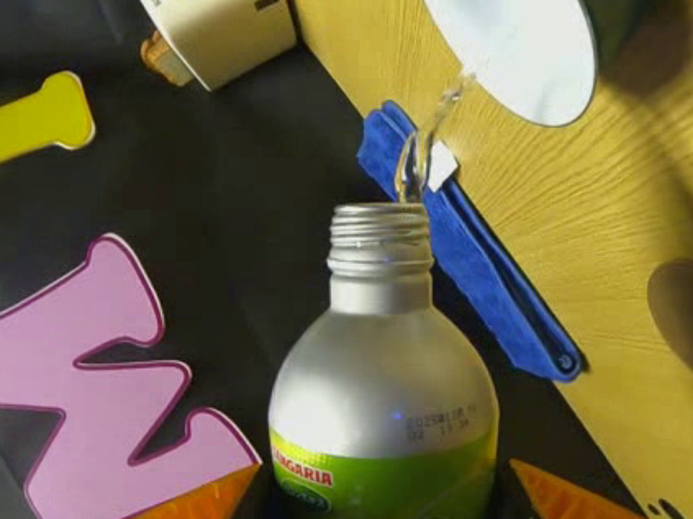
How far away from the viewer does the spot at pixel x=349, y=508 sit? Use a full sentence.
Measured from the camera, the spot at pixel x=349, y=508 is 10.2cm away.
What's the straight distance from the spot at pixel x=349, y=508 over to the spot at pixel x=122, y=226? Use a full sentence.
The 3D distance between the spot at pixel x=349, y=508 and the spot at pixel x=122, y=226 comes to 52.6cm.
Is the gap between the camera and the spot at pixel x=357, y=288 smaller than 4.7cm? (Y/N)
N
What is the direct line distance between the spot at pixel x=277, y=197 and the spot at pixel x=244, y=390? Use a full sentence.
The real-world distance between the spot at pixel x=277, y=197 and the spot at pixel x=244, y=390 is approximately 24.0cm.
How far off is the spot at pixel x=528, y=439 from whoever took this picture? Use a full sentence.
The estimated depth of the spot at pixel x=528, y=439 from the camera is 53.5cm.
